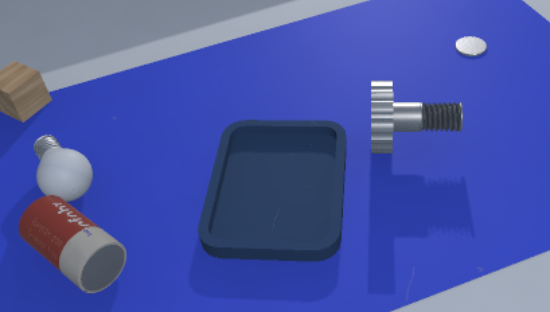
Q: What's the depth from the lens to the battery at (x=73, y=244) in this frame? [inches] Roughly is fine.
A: 14 inches
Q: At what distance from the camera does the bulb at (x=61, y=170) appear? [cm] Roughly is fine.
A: 41 centimetres
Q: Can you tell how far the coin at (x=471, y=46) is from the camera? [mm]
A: 502 millimetres
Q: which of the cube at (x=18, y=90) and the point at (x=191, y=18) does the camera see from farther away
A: the point at (x=191, y=18)
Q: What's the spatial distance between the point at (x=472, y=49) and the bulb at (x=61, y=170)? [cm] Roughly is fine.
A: 32 centimetres
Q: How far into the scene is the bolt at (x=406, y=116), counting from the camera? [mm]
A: 412 millimetres
